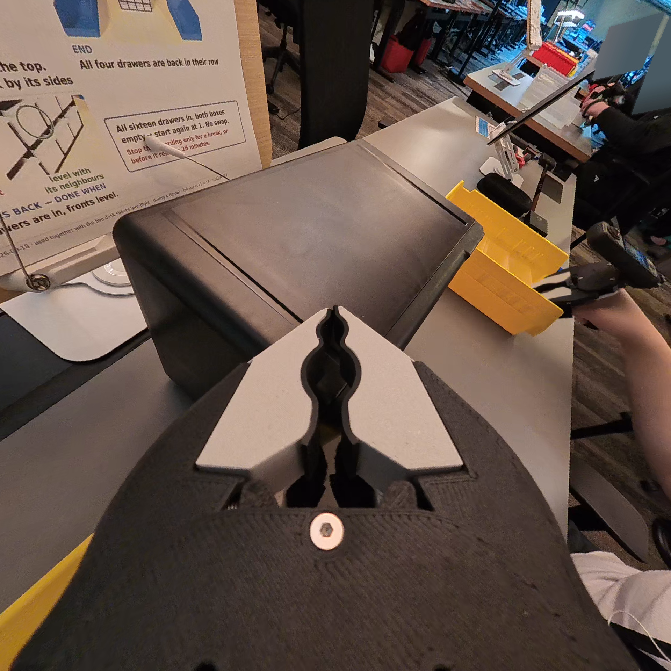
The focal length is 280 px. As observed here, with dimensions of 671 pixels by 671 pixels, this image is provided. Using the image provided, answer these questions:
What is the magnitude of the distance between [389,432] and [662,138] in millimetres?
2199

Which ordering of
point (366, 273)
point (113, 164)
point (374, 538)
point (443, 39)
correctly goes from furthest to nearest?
point (443, 39) → point (113, 164) → point (366, 273) → point (374, 538)

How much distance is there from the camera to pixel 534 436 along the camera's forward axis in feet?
1.464

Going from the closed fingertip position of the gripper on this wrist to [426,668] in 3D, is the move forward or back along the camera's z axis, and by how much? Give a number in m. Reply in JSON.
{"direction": "back", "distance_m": 0.116}

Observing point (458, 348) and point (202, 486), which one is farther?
point (458, 348)

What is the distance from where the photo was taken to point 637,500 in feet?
4.531

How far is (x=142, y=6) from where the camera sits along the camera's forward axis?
18.9 centimetres

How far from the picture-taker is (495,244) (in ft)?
2.128

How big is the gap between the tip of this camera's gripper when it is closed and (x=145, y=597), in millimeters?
126

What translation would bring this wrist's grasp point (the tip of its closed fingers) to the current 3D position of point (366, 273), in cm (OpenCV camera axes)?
(2.1, -2.6, 3.2)

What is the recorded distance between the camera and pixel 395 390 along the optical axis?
0.084 meters

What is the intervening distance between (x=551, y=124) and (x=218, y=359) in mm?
2112

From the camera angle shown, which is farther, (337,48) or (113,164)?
(337,48)

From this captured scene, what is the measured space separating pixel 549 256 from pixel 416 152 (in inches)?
23.13

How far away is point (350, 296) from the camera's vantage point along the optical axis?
17.0cm

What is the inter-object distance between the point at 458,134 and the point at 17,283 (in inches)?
59.04

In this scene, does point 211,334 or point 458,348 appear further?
point 458,348

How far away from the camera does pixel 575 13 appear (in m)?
3.724

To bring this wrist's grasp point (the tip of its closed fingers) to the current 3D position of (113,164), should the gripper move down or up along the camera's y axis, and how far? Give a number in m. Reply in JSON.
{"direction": "up", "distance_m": 0.113}

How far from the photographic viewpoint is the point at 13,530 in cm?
22.1

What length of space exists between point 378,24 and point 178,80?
4.649 metres

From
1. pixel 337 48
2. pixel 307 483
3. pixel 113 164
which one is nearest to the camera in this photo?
pixel 113 164

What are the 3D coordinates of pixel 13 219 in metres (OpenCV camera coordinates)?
(-0.200, -0.072, 0.175)

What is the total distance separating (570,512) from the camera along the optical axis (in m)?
0.626

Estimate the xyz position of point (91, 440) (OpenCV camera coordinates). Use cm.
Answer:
(-22.9, 9.8, 26.4)

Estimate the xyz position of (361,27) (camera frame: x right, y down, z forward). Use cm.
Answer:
(8.0, -94.7, 86.7)

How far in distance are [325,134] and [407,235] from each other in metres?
0.890
